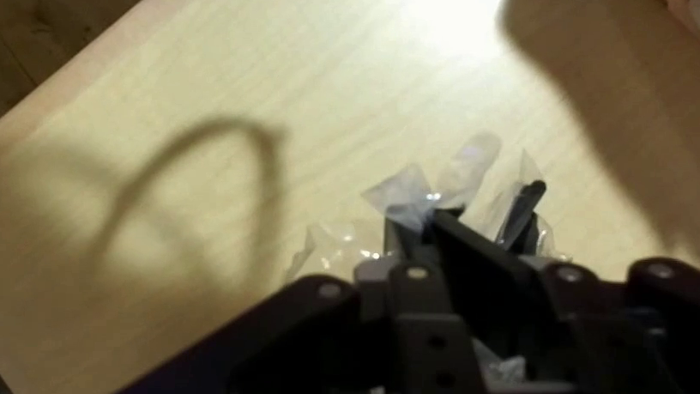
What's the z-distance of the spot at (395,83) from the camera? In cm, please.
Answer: 35.6 centimetres
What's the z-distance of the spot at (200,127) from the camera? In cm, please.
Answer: 36.5 centimetres
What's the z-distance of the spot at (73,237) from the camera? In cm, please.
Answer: 37.4 centimetres
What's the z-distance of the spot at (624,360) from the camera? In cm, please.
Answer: 9.6 centimetres
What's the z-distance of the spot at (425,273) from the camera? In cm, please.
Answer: 12.9 centimetres
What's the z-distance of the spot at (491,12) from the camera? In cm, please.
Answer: 35.0 centimetres
